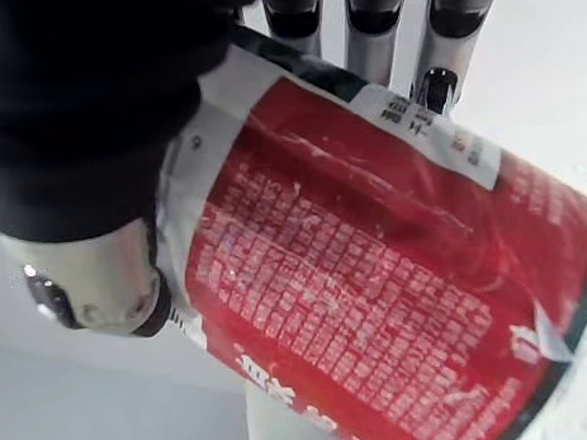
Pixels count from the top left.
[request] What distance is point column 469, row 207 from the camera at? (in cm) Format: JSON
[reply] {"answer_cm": 6.8}
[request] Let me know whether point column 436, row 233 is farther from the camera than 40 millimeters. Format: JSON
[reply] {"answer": true}
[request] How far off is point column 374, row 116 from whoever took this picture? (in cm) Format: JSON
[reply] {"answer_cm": 7.7}
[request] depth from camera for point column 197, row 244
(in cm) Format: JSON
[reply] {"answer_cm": 7.8}
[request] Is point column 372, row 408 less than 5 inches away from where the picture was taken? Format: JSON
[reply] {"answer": true}
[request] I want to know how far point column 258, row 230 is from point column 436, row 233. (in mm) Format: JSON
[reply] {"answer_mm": 33}
